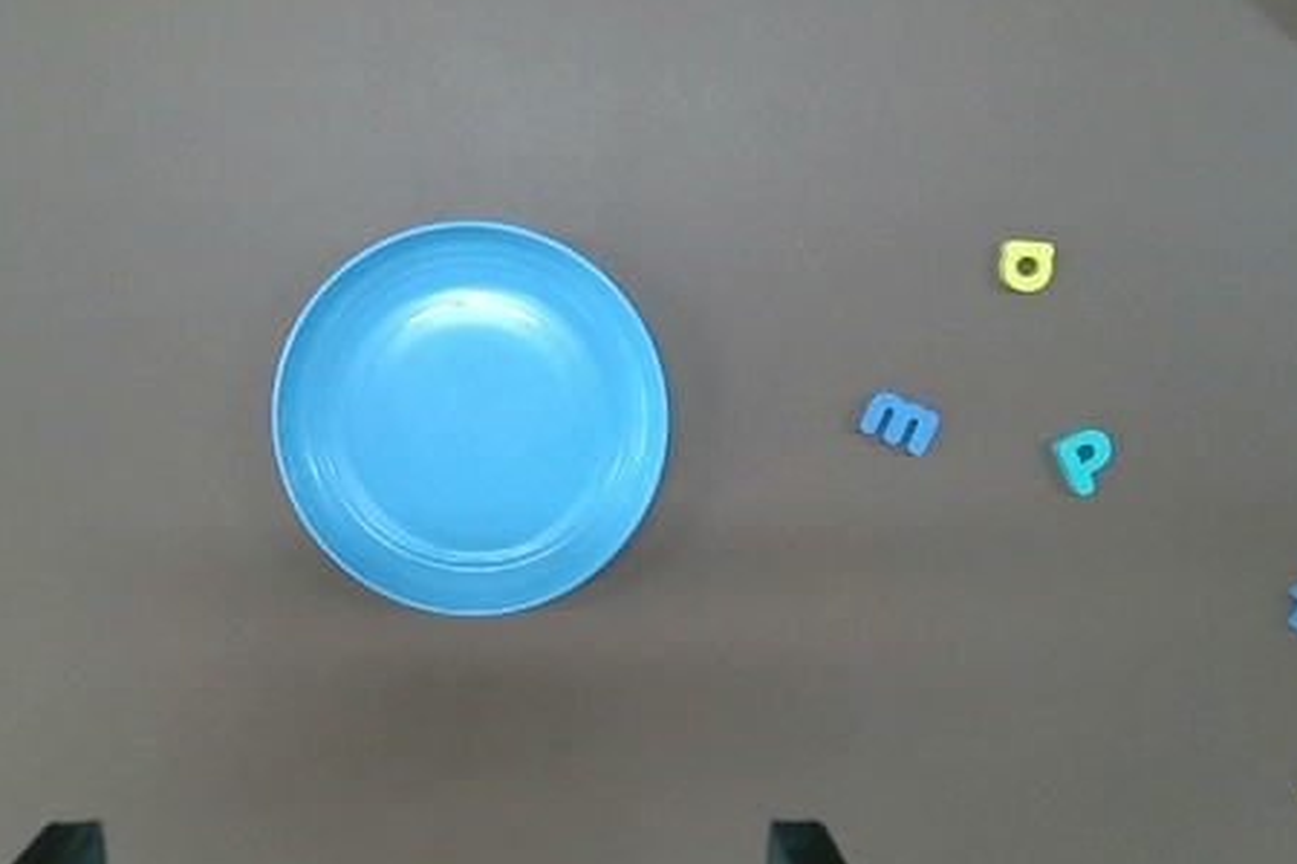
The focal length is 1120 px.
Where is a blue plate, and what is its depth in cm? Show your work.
Pixel: (475, 423)
Edges: (272, 420), (668, 420)
Span in pixels = 668 − 272 = 396 px
Actual span ≈ 19.7 cm
Distance = focal length × actual span / span in pixels = 1120 × 19.7 / 396 = 55.7 cm
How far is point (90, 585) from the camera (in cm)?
60.0
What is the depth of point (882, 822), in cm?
60.0
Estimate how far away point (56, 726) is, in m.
0.61
